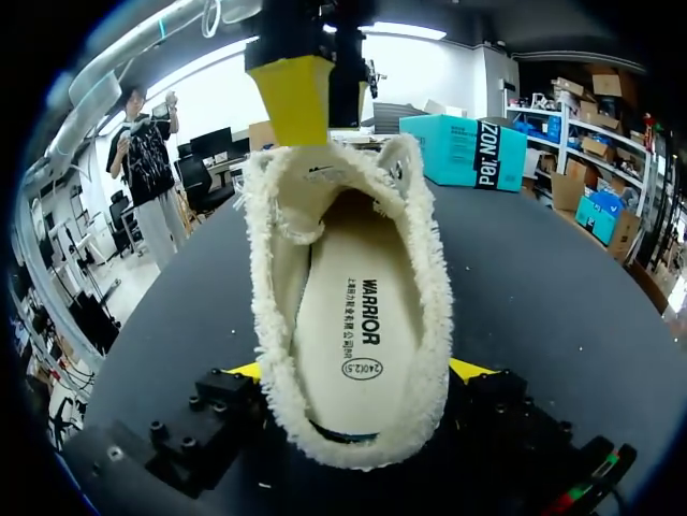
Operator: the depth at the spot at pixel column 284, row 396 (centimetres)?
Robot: 6 centimetres
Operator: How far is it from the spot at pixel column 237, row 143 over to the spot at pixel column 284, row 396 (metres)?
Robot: 3.34 metres
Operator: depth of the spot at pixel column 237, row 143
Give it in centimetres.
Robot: 236 centimetres
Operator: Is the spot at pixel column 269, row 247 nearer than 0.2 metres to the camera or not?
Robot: Yes
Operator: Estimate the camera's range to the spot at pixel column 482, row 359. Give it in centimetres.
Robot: 11 centimetres
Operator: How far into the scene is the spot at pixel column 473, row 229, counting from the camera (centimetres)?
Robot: 25 centimetres
